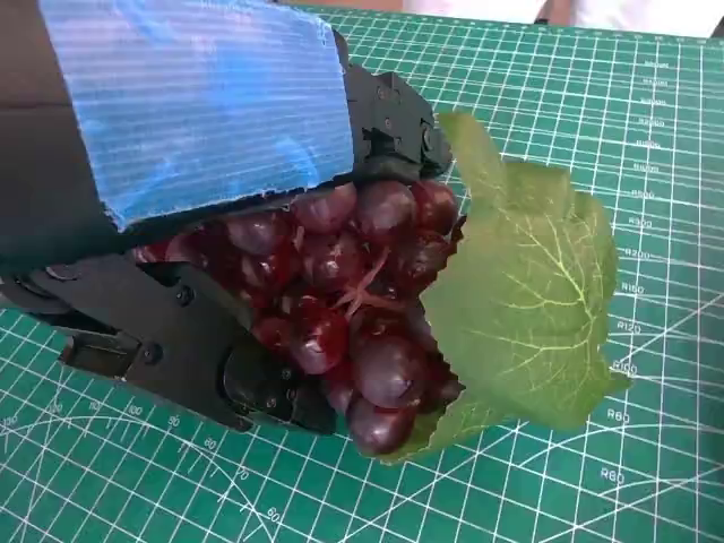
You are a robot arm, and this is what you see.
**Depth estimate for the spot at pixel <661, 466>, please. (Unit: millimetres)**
121

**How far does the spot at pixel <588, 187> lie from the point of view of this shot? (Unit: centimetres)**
17.8

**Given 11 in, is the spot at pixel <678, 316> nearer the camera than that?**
Yep.

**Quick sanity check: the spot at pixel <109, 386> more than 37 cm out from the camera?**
Nope.

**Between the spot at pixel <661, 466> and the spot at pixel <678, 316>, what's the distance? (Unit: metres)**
0.050

